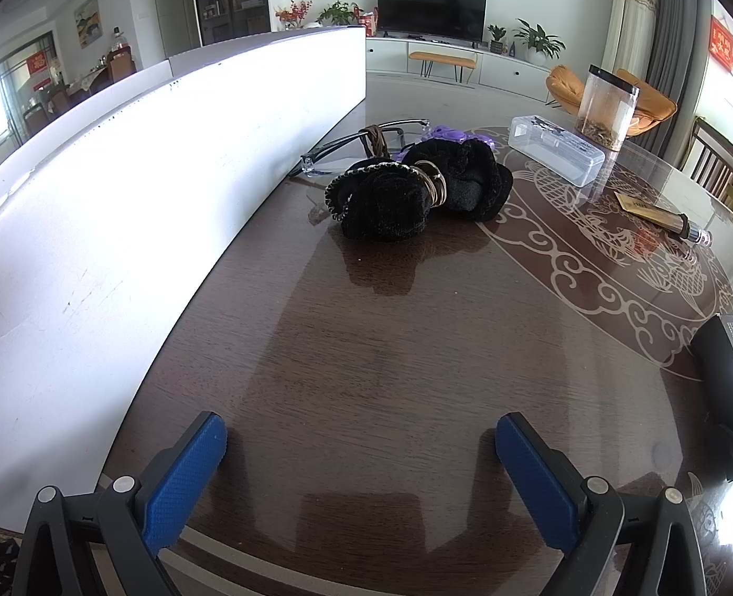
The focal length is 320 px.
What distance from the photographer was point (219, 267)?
0.162 meters

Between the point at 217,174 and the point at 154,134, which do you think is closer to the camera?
the point at 154,134

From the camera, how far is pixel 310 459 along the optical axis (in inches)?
4.06

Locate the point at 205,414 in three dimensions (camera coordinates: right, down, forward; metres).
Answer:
(-0.055, 0.039, 0.095)

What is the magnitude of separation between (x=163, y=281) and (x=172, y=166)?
0.051 metres

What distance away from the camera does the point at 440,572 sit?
0.252ft

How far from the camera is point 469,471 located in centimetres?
10.0

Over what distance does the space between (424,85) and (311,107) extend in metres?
0.292

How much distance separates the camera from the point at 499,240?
178 millimetres

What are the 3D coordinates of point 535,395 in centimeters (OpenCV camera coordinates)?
(7.1, 3.9, 11.8)

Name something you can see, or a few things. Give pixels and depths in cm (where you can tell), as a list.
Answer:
- tall clear jar [605,109]
- black box [728,374]
- long white board [120,212]: 9.1 cm
- clear plastic box [555,151]
- gold tube [655,214]
- dark wood bench [366,359]: 12.9 cm

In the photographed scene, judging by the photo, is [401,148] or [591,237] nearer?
[591,237]

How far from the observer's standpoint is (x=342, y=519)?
90 millimetres

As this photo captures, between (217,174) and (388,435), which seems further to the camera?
(217,174)

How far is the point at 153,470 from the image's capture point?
0.209ft

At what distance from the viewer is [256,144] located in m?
0.170

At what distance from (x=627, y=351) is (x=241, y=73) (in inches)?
9.83

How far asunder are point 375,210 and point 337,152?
0.407 feet
